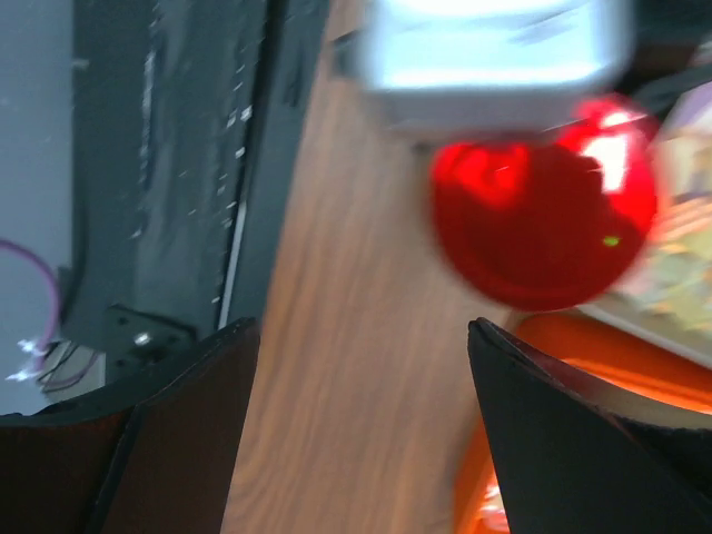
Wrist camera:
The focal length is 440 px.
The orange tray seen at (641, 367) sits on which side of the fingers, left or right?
To center on the orange tray seen at (641, 367), the arm must translate right.

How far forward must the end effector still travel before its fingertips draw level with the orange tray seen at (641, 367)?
Counting only the direction the gripper points, the orange tray seen at (641, 367) is ahead of the jaw tips by 0.026 m.

